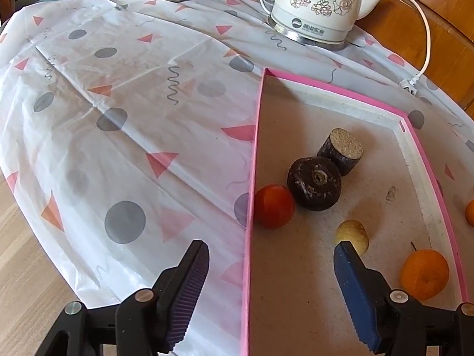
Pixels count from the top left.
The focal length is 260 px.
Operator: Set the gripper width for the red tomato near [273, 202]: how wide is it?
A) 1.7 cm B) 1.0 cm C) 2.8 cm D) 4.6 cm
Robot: C
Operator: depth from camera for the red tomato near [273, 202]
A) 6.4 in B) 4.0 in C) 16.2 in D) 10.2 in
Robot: A
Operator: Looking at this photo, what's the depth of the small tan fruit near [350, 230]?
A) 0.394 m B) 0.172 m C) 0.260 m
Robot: B
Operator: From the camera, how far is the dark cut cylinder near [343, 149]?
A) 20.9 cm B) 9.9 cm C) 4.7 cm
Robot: A
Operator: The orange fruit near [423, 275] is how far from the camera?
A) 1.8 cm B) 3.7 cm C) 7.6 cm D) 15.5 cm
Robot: D
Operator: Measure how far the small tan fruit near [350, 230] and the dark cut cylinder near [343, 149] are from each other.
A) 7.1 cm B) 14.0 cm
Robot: A
